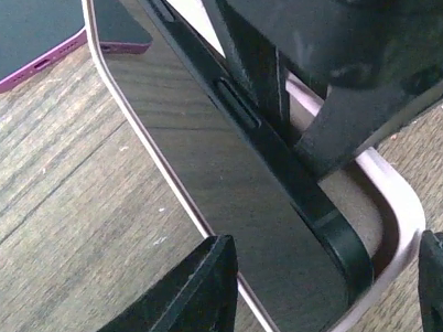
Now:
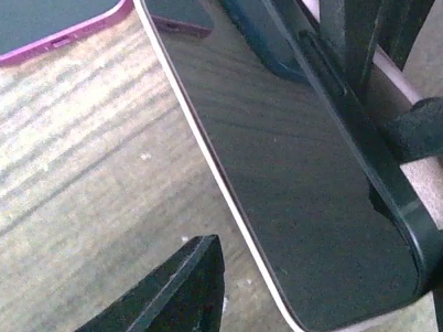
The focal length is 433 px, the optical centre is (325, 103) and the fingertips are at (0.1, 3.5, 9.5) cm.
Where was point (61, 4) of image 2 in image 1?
[37, 33]
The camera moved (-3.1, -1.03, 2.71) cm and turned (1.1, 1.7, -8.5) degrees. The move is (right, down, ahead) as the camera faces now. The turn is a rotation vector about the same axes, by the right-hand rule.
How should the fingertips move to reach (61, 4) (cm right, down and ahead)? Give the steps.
Same point in image 1: (37, 33)
Lens distortion: small
Without the rotation = (37, 33) rotated by (-1.1, -1.7, 8.5) degrees = (33, -3)
Shift in x = 33 − 61 = -28 px
Pixels from centre = 33 − 325 = -292 px
Depth = (focal length × move right − pixels from centre × move ahead) ÷ shift = (433 × (-3.1) − (-292) × 2.71) ÷ (-28) = (-1342.3 − (-791.32)) ÷ (-28) = -550.98 ÷ (-28) = 19.7 cm
Right of the camera ≈ -12.2 cm
Down from the camera ≈ -4.5 cm
From the fingertips = (right, down, depth) − fingertips = (-12.2, -4.5, 19.7) − (0.1, 3.5, 9.5) = (-12.3, -8.0, 10.2) cm
Between the fingers? no
